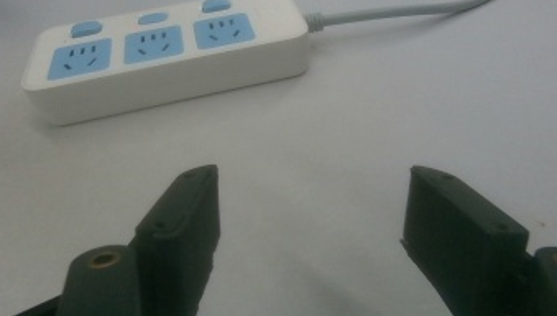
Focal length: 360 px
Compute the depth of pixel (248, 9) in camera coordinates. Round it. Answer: 24 centimeters.
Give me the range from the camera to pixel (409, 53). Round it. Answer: 24 centimeters.
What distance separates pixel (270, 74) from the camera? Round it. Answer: 23 centimeters.
